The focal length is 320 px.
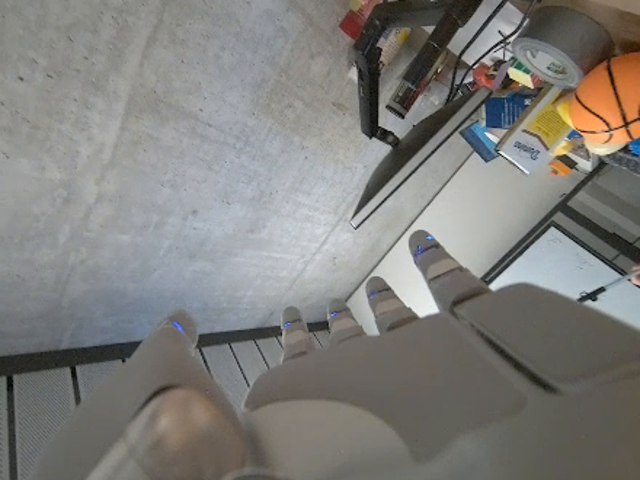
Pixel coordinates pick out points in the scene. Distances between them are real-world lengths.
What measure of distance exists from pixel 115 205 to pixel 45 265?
285 mm

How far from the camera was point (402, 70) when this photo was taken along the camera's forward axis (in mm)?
1323

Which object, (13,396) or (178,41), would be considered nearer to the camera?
(178,41)

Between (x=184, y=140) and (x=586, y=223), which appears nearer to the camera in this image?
(x=184, y=140)

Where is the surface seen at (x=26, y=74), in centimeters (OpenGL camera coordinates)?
(-64.6, 33.5, -65.1)

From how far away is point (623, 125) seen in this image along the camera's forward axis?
1.727ft

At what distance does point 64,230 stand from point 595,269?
6.778ft

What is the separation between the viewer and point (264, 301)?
6.122 ft

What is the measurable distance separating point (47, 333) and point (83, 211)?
53.3 cm

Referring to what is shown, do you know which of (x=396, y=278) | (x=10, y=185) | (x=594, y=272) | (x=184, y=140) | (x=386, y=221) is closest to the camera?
(x=10, y=185)

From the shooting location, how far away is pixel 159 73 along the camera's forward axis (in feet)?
2.691

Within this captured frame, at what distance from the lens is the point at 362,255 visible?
226.0cm

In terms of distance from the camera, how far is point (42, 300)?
38.81 inches

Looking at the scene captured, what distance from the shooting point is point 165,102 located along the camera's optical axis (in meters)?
0.872

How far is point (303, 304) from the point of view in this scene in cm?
219.9

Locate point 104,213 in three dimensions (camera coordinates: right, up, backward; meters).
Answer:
(-0.685, 0.079, -0.946)

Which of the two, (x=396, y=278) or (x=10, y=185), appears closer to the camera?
(x=10, y=185)

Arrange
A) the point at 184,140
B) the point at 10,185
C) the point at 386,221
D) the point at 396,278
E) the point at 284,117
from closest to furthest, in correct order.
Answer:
the point at 10,185, the point at 184,140, the point at 284,117, the point at 386,221, the point at 396,278

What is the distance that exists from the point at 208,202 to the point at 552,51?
1.000m

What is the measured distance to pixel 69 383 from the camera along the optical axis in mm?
1106

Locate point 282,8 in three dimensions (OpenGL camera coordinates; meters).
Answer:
(-0.110, 0.596, -0.927)

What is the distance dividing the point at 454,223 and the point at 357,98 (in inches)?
47.82

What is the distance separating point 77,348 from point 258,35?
50.76 inches
